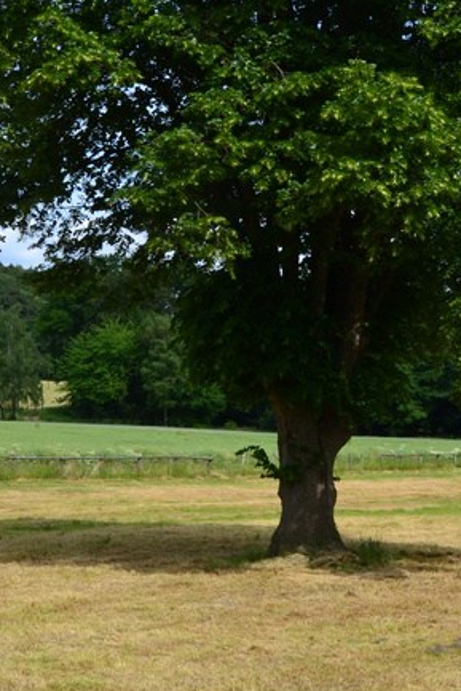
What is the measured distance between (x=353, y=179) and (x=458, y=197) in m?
2.04

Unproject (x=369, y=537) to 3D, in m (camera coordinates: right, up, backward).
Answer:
(3.24, -4.45, -29.90)

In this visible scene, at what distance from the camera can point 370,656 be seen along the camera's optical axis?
49.5 ft

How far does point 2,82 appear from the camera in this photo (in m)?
21.4

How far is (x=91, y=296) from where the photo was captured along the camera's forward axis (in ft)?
88.7

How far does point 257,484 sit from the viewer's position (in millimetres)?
51537

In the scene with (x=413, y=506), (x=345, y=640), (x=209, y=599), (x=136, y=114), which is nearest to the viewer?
(x=345, y=640)

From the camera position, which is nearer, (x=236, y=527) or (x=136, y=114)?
(x=136, y=114)

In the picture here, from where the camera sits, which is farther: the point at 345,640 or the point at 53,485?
the point at 53,485

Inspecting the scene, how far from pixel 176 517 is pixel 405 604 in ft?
53.3

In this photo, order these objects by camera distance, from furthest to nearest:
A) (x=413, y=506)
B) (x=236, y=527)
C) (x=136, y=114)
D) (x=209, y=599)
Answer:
(x=413, y=506) > (x=236, y=527) > (x=136, y=114) > (x=209, y=599)

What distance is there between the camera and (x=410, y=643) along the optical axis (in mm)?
15957

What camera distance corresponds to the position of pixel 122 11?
811 inches

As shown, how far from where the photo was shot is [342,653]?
1524 centimetres

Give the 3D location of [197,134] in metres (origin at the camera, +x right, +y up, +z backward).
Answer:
(-0.52, 3.28, -19.79)

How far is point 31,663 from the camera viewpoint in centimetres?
1415

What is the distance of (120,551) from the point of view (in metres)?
26.1

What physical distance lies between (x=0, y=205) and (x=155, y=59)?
4.81 metres

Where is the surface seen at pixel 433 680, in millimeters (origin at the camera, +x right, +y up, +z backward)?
(2158, -3554, -13677)

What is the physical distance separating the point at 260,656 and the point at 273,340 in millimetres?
7979

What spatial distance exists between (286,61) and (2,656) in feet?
36.0

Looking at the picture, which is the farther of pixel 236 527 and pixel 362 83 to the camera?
pixel 236 527

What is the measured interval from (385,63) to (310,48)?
126cm
